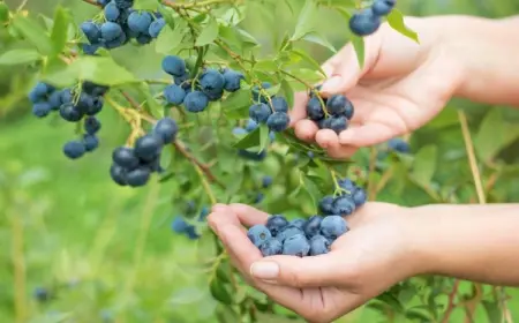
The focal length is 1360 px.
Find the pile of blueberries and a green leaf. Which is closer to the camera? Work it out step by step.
Pile of blueberries: pixel (310, 227), depth ≈ 97.9 cm
Green leaf: pixel (60, 29), depth ≈ 80.2 cm
Compare the depths: 80.2 < 97.9
Answer: green leaf
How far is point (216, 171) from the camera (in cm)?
113.5
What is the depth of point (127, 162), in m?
0.917
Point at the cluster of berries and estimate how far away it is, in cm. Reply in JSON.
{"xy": [197, 85], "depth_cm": 92.6}
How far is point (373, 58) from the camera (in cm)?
117.6
